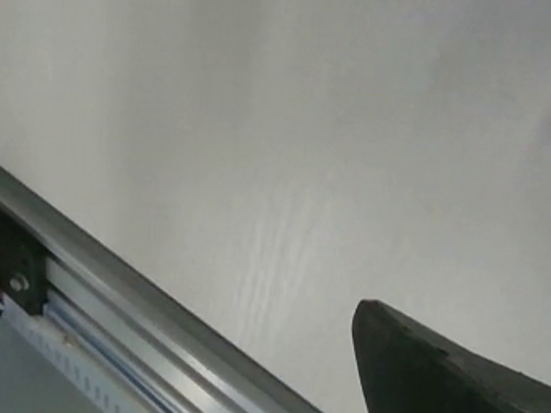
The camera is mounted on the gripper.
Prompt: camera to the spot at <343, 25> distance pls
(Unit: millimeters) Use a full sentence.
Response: Looking through the camera, the spot at <343, 25> is about 200 mm away.

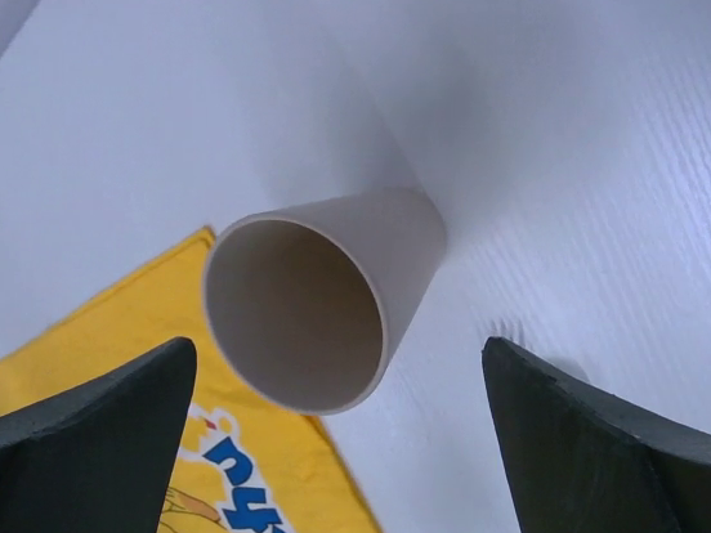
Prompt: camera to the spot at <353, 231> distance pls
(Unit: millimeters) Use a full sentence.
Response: Looking through the camera, the spot at <353, 231> is about 192 mm away.

